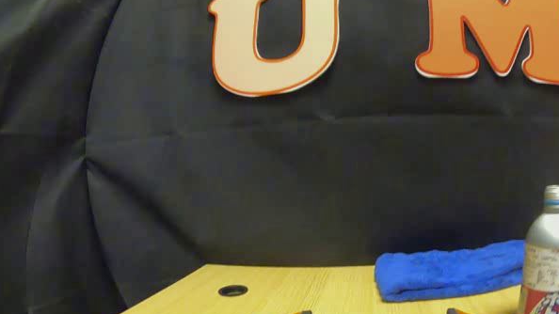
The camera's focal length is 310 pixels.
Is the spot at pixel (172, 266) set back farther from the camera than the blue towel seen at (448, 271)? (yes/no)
Yes

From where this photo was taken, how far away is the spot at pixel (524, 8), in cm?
38.2 cm

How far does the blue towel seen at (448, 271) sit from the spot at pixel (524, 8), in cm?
60.9 cm

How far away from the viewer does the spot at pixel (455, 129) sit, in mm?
473 mm

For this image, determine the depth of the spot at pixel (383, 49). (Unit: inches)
20.2 in

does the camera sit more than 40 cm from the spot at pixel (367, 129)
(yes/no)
Yes

